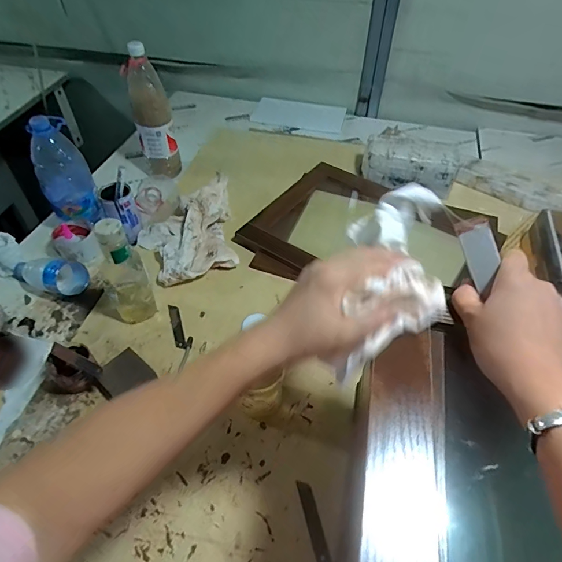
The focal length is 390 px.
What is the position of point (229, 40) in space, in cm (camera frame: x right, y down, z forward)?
(-17.9, -83.8, 136.4)

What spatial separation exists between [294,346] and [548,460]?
18.0 centimetres

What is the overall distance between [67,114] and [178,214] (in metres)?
0.859

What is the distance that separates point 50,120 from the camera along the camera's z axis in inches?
28.47

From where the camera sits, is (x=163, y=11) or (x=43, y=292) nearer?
(x=43, y=292)

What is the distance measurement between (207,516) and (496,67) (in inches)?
52.59

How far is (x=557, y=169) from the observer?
111.7 cm

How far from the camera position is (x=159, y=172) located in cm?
99.5

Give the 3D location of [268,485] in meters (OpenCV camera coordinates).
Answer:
(-0.017, 0.278, 0.531)

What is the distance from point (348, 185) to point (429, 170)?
0.191m

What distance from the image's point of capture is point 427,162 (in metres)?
0.912

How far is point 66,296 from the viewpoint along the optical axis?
0.746 meters

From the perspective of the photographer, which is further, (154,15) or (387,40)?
(154,15)

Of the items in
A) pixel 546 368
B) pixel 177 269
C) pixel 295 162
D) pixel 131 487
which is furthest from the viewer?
pixel 295 162

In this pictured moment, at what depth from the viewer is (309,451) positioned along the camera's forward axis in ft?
1.850

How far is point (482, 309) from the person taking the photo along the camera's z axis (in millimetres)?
315

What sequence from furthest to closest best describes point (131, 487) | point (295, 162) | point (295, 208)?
point (295, 162) > point (295, 208) > point (131, 487)

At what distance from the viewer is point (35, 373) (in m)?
0.622

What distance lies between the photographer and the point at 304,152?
108.8 cm

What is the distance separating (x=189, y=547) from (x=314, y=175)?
2.553 ft

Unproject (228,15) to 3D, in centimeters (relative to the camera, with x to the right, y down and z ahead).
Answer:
(-17.7, -90.1, 132.6)

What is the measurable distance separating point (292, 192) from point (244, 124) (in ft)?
1.392
